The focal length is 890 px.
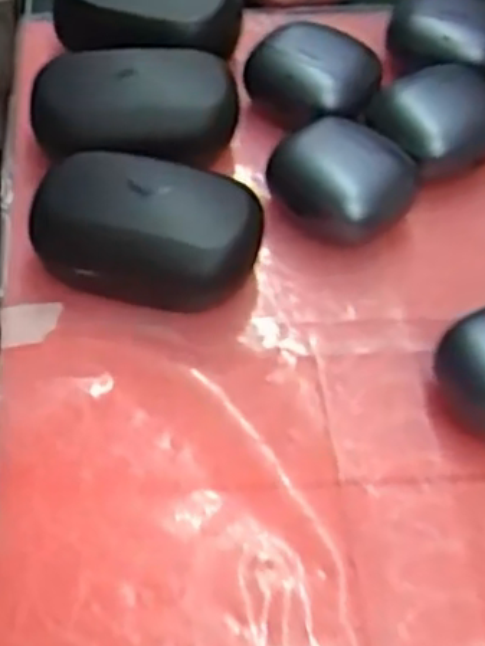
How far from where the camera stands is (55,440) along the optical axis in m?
0.306

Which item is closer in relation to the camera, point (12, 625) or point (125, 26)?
point (12, 625)

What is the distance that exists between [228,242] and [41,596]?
0.458 feet

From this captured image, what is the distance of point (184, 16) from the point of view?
1.301 ft

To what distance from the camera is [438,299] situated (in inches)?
13.87

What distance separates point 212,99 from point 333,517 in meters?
0.176

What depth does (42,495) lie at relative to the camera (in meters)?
0.293

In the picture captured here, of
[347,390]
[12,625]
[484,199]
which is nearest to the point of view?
[12,625]

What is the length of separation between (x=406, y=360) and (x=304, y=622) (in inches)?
4.26

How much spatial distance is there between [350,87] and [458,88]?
0.045 m

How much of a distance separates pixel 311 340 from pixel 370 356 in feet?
0.074

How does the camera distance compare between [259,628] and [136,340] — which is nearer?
[259,628]

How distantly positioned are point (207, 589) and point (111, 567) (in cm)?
3.1

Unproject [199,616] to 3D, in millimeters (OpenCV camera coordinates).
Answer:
(-13, 91, 271)

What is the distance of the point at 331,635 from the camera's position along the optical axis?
0.271 metres

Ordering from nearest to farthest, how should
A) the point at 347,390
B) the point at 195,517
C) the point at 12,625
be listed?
1. the point at 12,625
2. the point at 195,517
3. the point at 347,390

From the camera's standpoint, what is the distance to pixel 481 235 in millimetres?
375

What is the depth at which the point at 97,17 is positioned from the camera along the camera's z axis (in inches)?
15.70

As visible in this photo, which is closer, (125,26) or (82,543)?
(82,543)

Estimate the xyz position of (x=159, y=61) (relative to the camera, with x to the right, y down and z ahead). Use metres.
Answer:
(-0.035, -0.110, 0.377)

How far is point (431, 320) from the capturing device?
1.137 feet

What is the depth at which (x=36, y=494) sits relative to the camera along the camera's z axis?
294 mm

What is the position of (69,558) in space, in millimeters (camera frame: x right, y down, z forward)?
(-55, 76, 279)
